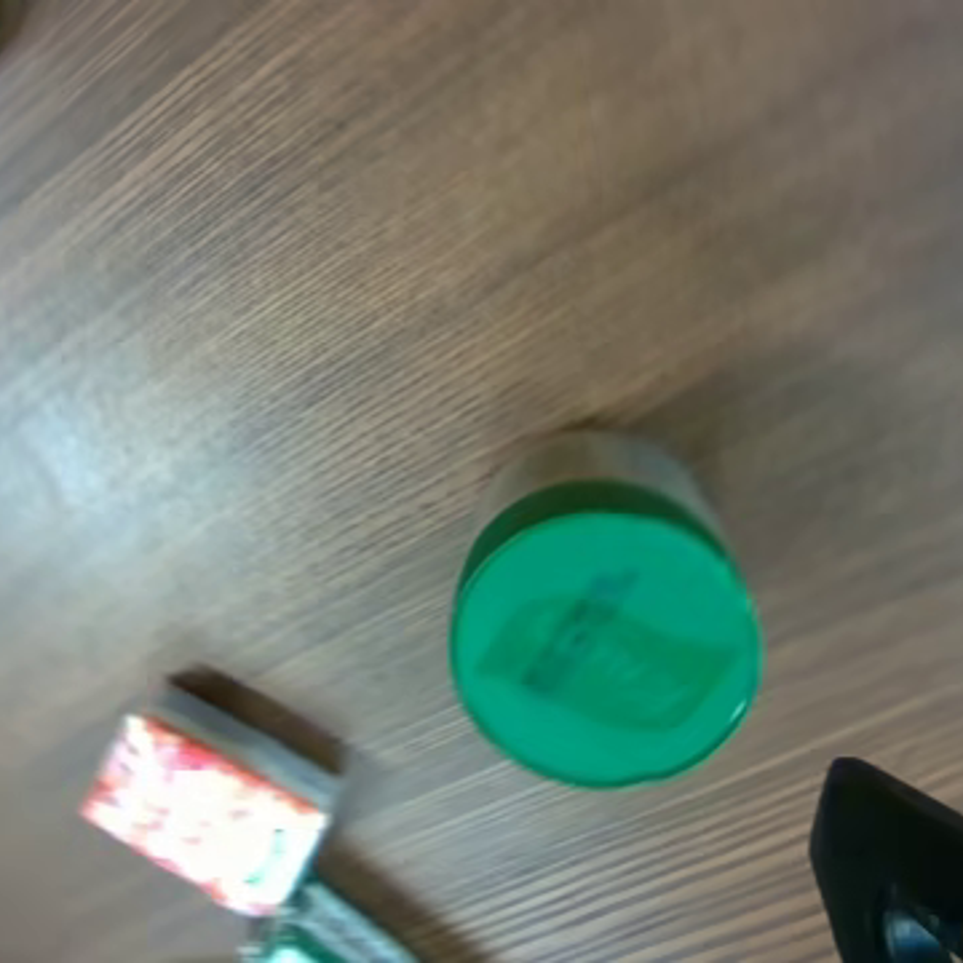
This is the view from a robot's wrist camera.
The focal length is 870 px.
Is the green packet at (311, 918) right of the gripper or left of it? left
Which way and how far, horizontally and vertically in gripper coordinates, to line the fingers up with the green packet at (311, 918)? 0.031 m to the left, 0.197 m down
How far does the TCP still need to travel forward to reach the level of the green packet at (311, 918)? 0.141 m
